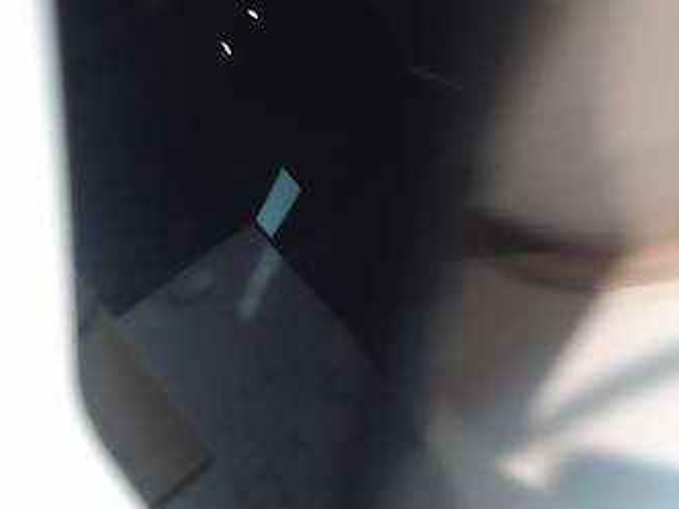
Depth to pixel (540, 266), please. Measure in millimeters.

About 147 mm

Checking: how far is pixel (119, 319) from my camera right now (millimeters)?

About 155 mm

Need depth of pixel (37, 375) from the camera. Measure in millimeters.

About 244 mm

Is pixel (495, 375) more in the foreground than pixel (598, 82)? True or false?

False

Estimate the distance from the camera to pixel (575, 440). Measure in millimeters.

About 145 mm

